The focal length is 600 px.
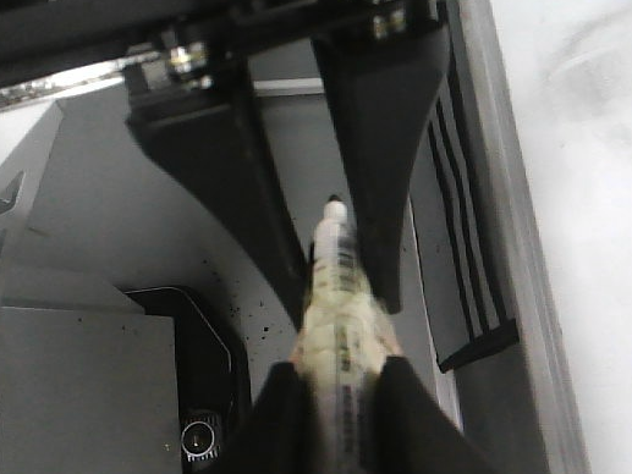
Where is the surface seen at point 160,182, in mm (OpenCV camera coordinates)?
(-316, -111, 1239)

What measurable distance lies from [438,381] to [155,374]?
0.41 m

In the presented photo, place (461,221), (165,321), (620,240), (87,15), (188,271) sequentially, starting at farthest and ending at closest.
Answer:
(188,271)
(165,321)
(461,221)
(620,240)
(87,15)

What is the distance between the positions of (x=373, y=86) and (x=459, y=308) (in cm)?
45.0

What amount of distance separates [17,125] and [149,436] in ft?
1.58

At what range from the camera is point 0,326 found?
578 mm

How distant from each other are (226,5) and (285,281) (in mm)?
63

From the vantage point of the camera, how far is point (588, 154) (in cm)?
28.0

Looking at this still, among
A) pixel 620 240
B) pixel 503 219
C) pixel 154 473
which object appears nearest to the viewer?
pixel 620 240

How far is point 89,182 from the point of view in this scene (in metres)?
1.24

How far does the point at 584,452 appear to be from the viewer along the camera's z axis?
0.26m

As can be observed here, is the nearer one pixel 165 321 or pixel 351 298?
pixel 351 298

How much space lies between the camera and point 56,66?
109 millimetres

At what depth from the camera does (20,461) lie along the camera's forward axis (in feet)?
1.83

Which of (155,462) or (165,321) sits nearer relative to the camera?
(155,462)

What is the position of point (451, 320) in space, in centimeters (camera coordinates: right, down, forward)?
(13.0, 8.0, 56.6)

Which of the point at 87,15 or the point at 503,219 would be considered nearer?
the point at 87,15

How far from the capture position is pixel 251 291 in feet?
3.80

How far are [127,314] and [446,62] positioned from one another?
761 mm

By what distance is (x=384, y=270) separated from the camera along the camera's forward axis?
0.14 meters

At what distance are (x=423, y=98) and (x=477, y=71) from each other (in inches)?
9.31

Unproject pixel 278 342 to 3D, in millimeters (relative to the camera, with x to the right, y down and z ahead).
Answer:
(-71, 198, 1123)

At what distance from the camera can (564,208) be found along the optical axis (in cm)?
28.7
